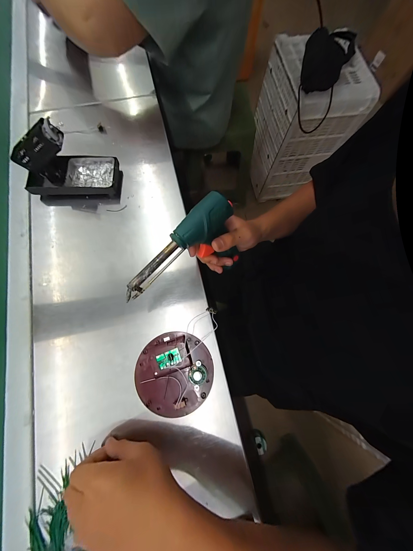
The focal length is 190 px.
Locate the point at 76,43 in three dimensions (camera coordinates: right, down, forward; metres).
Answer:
(-0.270, -0.483, 0.396)

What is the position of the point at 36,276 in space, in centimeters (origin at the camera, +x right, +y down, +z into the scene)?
(-30.8, 0.1, 34.4)

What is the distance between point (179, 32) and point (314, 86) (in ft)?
1.75

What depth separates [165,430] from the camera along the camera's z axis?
0.34 m

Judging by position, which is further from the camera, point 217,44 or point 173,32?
point 217,44

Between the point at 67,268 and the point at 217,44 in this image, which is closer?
the point at 67,268

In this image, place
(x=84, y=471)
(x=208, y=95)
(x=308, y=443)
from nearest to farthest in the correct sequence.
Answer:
1. (x=84, y=471)
2. (x=208, y=95)
3. (x=308, y=443)

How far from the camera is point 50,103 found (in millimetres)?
482

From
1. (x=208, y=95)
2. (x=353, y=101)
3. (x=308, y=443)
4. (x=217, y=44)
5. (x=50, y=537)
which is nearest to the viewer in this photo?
(x=50, y=537)

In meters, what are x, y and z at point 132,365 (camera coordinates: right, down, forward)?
(-0.120, 0.145, 0.307)

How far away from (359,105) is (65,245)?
108.4cm

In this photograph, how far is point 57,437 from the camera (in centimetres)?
28.2

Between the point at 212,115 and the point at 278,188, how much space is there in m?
0.63

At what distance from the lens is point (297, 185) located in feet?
3.67

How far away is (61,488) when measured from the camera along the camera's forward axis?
0.27 meters

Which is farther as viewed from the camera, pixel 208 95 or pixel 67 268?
pixel 208 95

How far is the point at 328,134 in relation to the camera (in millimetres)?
820

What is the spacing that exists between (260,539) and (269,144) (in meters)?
1.22

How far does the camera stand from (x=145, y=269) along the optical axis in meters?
0.24

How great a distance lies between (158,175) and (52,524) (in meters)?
0.57

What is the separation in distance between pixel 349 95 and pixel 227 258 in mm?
894

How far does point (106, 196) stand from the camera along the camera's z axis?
38.9 cm

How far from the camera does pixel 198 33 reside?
42.2cm
